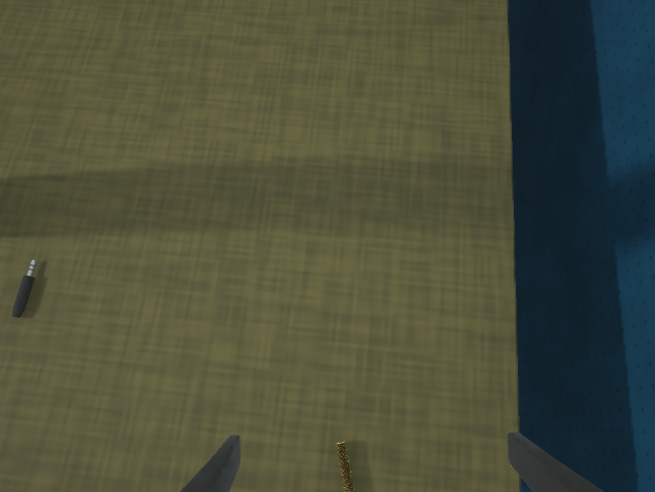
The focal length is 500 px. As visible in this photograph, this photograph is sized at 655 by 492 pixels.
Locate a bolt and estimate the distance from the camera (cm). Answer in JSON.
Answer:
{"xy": [345, 467], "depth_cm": 34.4}

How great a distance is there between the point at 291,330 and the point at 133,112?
25.2 cm

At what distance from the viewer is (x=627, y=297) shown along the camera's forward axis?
44.8 cm

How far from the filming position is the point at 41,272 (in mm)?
406

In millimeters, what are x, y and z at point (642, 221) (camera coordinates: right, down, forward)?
(277, -21, 436)

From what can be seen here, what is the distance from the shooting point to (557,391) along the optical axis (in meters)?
0.575

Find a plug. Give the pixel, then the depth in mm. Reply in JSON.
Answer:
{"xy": [24, 292], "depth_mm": 392}

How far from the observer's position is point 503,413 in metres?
0.364

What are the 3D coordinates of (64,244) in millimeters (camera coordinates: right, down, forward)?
(-219, -1, 414)

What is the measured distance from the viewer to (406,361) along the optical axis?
1.238 ft

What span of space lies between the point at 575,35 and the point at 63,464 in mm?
699

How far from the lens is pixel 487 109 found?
45.2 centimetres

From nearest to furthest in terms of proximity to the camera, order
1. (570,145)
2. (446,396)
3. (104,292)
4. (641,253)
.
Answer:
1. (446,396)
2. (104,292)
3. (641,253)
4. (570,145)

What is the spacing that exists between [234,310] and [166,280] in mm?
62

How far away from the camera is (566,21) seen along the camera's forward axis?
64.7 cm

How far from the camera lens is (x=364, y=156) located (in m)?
0.438

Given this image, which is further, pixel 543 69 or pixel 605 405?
pixel 543 69

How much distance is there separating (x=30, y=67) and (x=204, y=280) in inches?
11.13

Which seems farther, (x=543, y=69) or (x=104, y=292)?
(x=543, y=69)
